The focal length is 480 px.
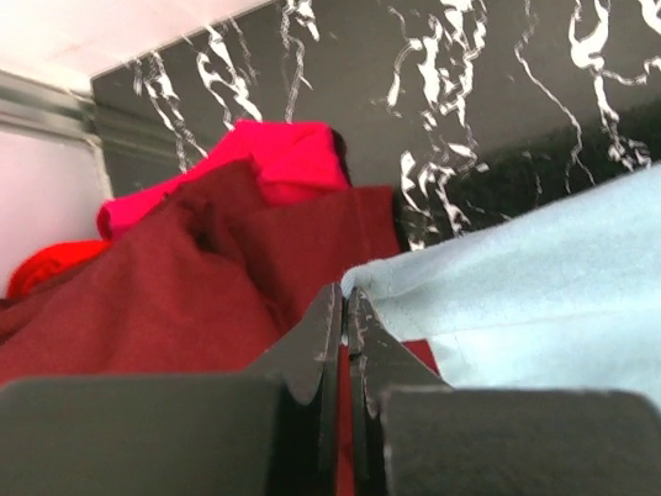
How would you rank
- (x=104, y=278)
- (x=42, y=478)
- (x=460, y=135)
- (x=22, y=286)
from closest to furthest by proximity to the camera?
1. (x=42, y=478)
2. (x=104, y=278)
3. (x=460, y=135)
4. (x=22, y=286)

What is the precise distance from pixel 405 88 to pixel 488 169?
72 millimetres

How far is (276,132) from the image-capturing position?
1.018ft

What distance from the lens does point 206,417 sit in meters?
0.04

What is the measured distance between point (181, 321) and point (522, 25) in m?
0.25

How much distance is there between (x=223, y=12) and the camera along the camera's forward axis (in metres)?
0.33

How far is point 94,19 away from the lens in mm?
302

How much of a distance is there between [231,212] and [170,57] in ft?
0.49

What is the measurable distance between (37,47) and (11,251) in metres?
0.14

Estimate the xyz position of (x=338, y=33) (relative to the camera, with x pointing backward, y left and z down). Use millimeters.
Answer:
(-305, -5, -138)

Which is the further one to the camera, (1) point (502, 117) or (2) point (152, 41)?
(2) point (152, 41)

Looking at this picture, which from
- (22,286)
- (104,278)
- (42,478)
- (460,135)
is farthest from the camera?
(22,286)

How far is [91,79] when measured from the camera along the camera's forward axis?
37.2cm

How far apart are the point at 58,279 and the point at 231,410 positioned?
289 mm

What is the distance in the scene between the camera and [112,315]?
0.26m

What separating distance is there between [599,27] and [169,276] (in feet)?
0.88

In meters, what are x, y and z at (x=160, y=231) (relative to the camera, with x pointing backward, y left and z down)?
(-0.245, 0.085, -0.009)

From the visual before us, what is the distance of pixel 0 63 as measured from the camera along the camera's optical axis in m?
0.33

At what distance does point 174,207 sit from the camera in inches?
9.81

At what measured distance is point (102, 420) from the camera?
0.03 meters

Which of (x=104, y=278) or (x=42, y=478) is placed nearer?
(x=42, y=478)

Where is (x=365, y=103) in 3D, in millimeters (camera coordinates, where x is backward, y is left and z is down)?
(-301, -22, -92)

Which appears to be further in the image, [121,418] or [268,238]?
[268,238]
